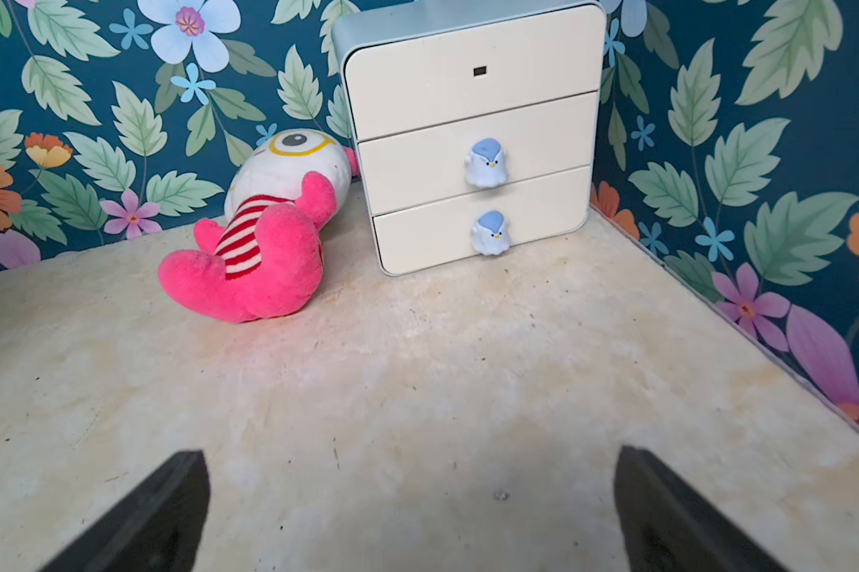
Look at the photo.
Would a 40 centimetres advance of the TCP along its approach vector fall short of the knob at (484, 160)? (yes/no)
No.
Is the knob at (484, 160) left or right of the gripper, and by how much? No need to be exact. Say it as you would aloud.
Six centimetres right.
